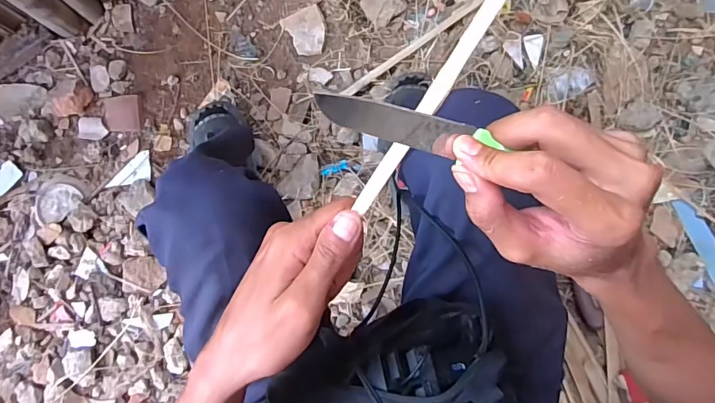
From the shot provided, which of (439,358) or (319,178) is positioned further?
(319,178)

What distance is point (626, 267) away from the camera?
0.291 m

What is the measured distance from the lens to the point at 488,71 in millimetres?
992

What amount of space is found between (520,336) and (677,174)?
2.401ft

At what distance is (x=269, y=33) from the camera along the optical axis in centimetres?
103.6

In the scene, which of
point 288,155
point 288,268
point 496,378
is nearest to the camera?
point 288,268

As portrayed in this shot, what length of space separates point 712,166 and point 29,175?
4.985ft

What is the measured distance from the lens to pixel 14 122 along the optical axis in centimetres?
104.3

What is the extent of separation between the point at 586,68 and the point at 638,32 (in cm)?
13.9

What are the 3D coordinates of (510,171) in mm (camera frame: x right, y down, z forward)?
(75, -15, 227)

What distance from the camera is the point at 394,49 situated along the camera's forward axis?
1012 mm

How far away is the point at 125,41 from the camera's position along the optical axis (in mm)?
1050

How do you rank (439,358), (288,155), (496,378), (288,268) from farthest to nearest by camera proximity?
(288,155) → (439,358) → (496,378) → (288,268)

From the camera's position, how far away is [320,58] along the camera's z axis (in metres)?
1.022

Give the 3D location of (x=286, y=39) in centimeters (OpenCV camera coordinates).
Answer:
(-16.9, -38.3, 103.0)

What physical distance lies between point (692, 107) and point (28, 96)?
151.7cm

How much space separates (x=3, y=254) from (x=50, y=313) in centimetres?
18.1

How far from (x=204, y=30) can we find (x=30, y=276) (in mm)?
692

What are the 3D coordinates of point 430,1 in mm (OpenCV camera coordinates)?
(162, -451, 997)

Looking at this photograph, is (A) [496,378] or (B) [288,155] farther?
(B) [288,155]

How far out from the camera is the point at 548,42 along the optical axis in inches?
39.51

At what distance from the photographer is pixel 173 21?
1050 millimetres
